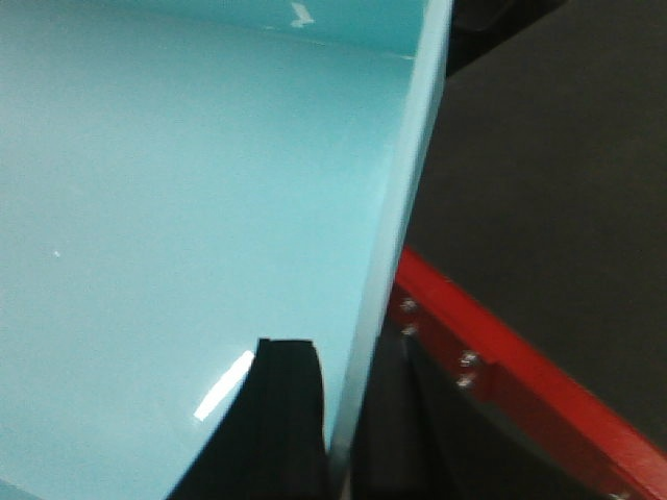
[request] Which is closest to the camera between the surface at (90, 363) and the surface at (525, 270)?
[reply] surface at (90, 363)
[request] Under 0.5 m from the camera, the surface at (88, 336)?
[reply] Yes
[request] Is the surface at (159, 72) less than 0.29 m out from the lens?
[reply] Yes
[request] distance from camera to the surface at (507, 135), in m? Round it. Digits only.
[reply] 0.63
